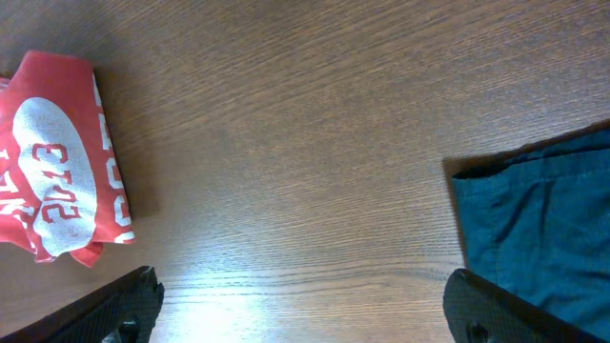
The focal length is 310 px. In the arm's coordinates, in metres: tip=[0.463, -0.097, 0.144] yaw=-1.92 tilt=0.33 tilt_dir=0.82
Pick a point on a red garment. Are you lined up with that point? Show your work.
Red garment: pixel (64, 212)
Going straight down, the gripper lands at: (364, 160)
Error right in the image ≈ -0.265 m
Error up in the image ≈ -0.061 m
Image right, in the arm's axes = (cos(yaw), sin(yaw)) = (cos(-1.92), sin(-1.92)) = (-0.342, -0.940)
Image up, in the arm's axes = (-sin(yaw), cos(yaw)) = (0.940, -0.342)
Move = error right · image right + error up · image up = -0.265 · (-0.342, -0.940) + (-0.061) · (0.940, -0.342) = (0.033, 0.270) m
Target = tip + move = (0.463, -0.097) + (0.033, 0.270) = (0.496, 0.173) m
Distance to move = √(0.033² + 0.270²) = 0.272 m
Lined up (within 0.02 m)? 0.272 ≥ 0.02, so no
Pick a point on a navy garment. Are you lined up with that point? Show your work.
Navy garment: pixel (535, 198)
Going straight down, the gripper lands at: (364, 160)
Error right in the image ≈ 0.111 m
Error up in the image ≈ -0.014 m
Image right, in the arm's axes = (cos(yaw), sin(yaw)) = (cos(-1.92), sin(-1.92)) = (-0.342, -0.940)
Image up, in the arm's axes = (-sin(yaw), cos(yaw)) = (0.940, -0.342)
Move = error right · image right + error up · image up = 0.111 · (-0.342, -0.940) + (-0.014) · (0.940, -0.342) = (-0.051, -0.100) m
Target = tip + move = (0.463, -0.097) + (-0.051, -0.100) = (0.412, -0.197) m
Distance to move = √((-0.051)² + (-0.100)²) = 0.112 m
Lined up (within 0.02 m)? 0.112 ≥ 0.02, so no
